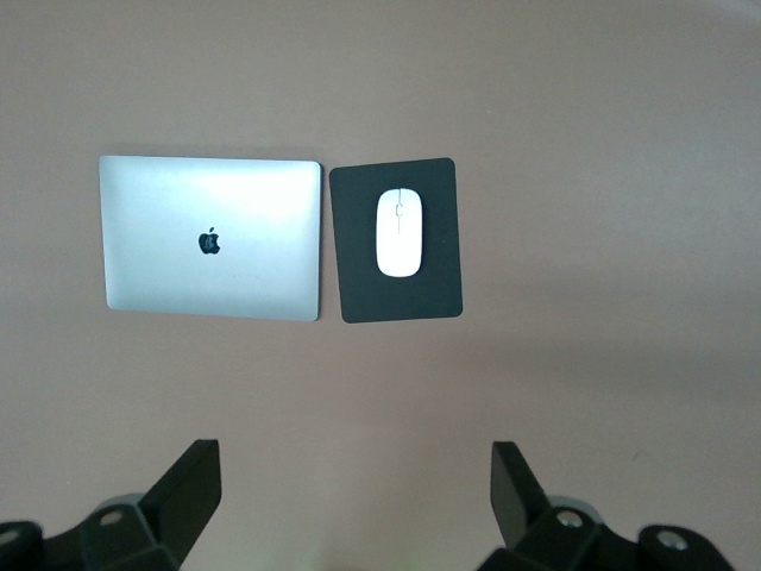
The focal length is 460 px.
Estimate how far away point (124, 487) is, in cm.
70.2
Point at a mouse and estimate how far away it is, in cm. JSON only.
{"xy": [398, 233], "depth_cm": 59.5}
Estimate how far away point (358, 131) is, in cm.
59.6
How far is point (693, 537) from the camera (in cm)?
9.5
